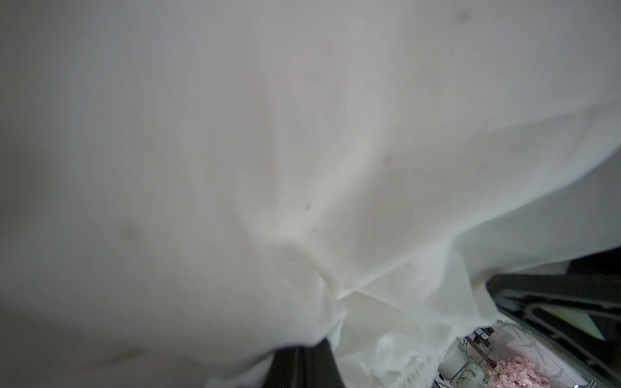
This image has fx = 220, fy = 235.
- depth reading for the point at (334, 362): 6 cm
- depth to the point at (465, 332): 12 cm
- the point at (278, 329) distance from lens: 8 cm
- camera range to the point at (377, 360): 10 cm
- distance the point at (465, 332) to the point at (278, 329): 11 cm
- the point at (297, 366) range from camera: 6 cm
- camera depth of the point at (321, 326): 8 cm
